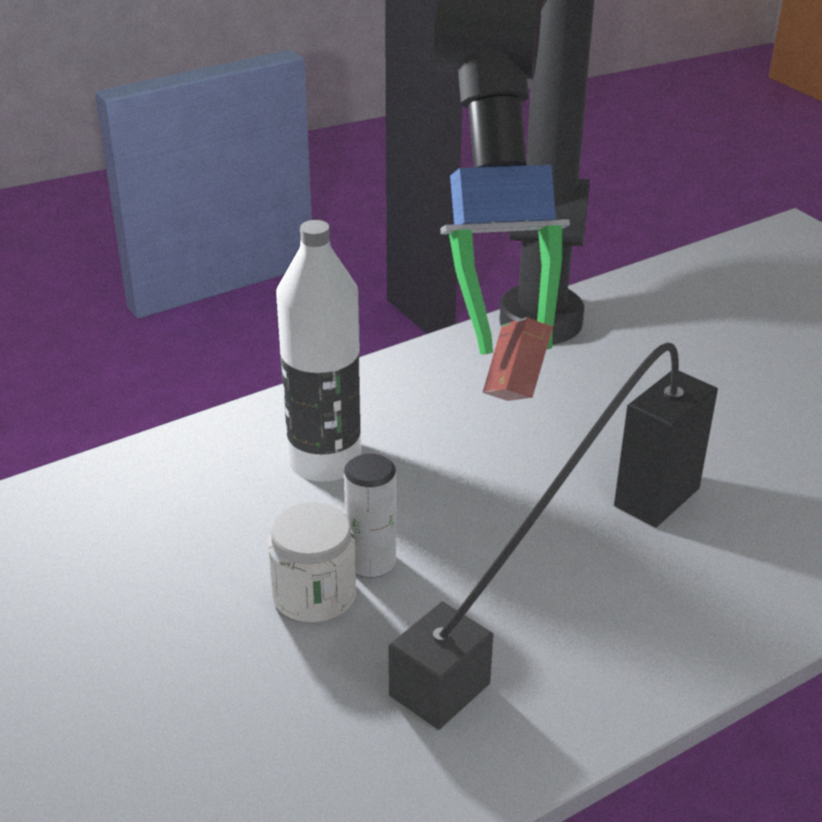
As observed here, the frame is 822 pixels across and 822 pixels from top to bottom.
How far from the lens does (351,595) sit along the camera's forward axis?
4.266ft

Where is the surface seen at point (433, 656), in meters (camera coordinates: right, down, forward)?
(0.021, 0.226, 1.159)

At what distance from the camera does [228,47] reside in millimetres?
3644

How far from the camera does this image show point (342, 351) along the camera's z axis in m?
1.378

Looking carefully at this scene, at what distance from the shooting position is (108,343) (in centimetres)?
294.3

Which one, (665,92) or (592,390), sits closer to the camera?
(592,390)

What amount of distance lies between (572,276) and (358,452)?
5.968ft

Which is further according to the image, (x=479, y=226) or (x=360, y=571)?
(x=360, y=571)

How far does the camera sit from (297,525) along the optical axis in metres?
1.269

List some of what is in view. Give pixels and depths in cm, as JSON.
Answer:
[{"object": "can", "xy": [371, 512], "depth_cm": 128.7}, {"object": "jar", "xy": [312, 562], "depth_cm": 124.2}]

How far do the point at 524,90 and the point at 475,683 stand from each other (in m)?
0.575

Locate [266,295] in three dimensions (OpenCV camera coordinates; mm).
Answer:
(-357, -285, 3118)

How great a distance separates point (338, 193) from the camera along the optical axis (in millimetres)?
3564

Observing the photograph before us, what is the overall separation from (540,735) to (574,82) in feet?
2.485

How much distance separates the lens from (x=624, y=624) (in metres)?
1.295

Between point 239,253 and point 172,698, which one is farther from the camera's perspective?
point 239,253

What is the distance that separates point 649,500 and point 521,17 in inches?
21.13

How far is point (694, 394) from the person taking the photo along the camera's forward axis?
136.9 centimetres
